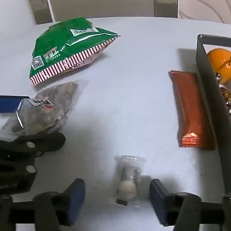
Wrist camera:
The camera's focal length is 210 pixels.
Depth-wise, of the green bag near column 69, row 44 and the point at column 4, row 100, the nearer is the point at column 4, row 100.
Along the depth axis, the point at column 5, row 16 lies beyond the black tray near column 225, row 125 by 44cm.
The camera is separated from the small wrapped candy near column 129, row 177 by 17cm.
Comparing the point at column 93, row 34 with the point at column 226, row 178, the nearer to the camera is the point at column 226, row 178.
